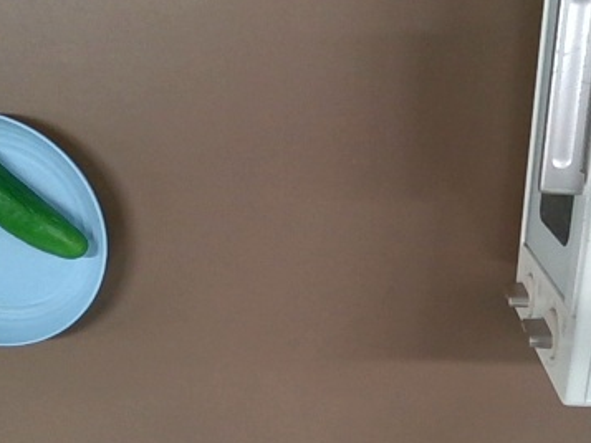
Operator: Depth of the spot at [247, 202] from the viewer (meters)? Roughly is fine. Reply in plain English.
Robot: The camera is separated from the spot at [247, 202] by 0.60 m.
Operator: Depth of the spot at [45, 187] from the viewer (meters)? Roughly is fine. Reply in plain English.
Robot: The camera is separated from the spot at [45, 187] by 0.61 m.
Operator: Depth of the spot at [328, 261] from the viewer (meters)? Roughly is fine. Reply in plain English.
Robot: The camera is separated from the spot at [328, 261] by 0.61 m.
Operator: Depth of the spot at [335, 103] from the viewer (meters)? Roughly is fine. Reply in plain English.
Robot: The camera is separated from the spot at [335, 103] by 0.57 m.
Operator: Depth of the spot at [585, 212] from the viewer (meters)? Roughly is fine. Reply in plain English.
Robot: The camera is separated from the spot at [585, 212] by 0.37 m.
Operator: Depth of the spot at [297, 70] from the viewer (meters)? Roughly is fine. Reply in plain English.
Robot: The camera is separated from the spot at [297, 70] by 0.57 m.
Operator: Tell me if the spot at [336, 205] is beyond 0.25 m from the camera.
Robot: Yep
